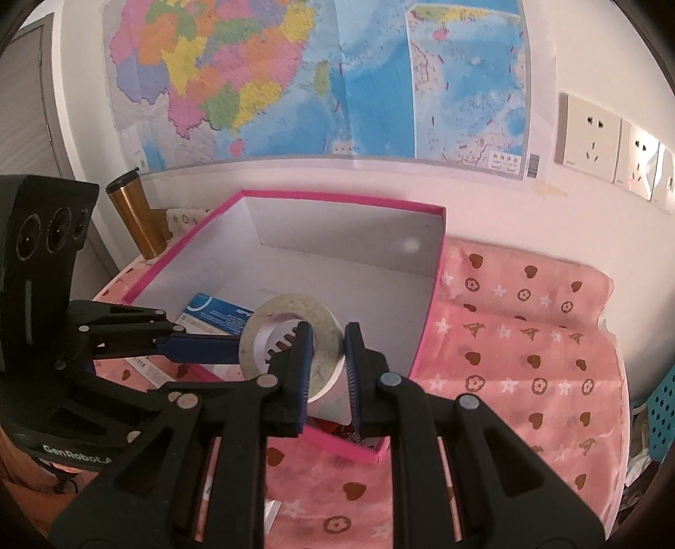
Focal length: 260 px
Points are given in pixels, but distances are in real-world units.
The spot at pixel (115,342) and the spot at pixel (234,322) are 17.4 centimeters apart.
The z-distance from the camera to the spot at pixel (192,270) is 31.4 centimeters.
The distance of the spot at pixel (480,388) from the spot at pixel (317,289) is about 23.0 centimeters.
